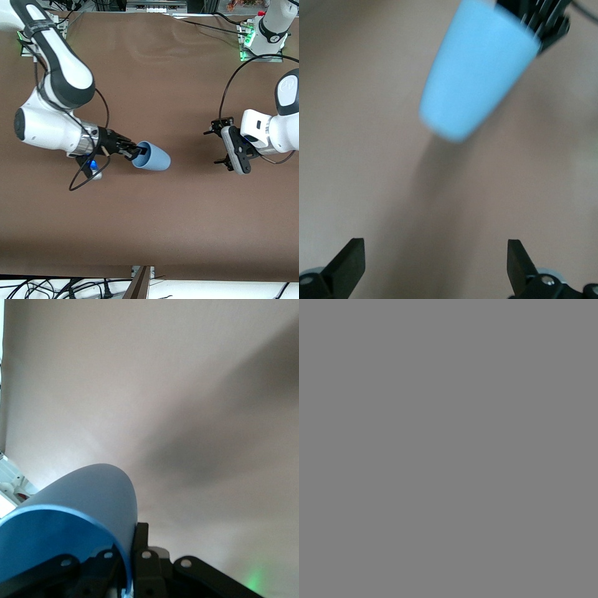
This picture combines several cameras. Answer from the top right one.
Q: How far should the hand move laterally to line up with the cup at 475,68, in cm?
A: Right by 3.1 centimeters
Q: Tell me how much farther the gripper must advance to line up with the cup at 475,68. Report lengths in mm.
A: 68 millimeters
